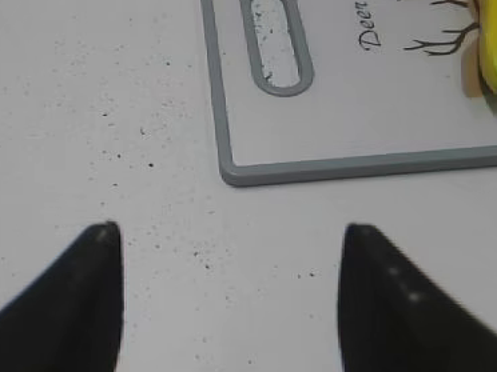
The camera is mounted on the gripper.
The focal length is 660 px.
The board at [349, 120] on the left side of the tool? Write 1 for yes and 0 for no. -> 0
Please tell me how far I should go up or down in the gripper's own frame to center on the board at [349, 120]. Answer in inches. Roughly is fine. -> The up/down move of the end effector in its own frame that lines it up with the board at [349, 120] is 3 in down.
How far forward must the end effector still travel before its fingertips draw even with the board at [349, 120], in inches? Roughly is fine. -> Counting only the direction the gripper points, the board at [349, 120] is ahead of the jaw tips by 11 in.
